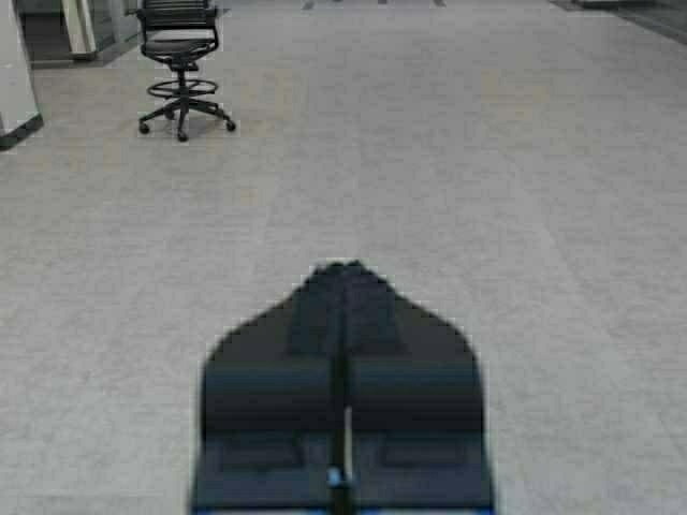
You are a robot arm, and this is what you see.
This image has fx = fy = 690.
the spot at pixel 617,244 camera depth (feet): 9.2
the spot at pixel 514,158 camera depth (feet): 12.4
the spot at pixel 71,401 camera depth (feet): 6.5
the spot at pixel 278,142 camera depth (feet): 13.6
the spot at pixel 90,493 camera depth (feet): 5.5
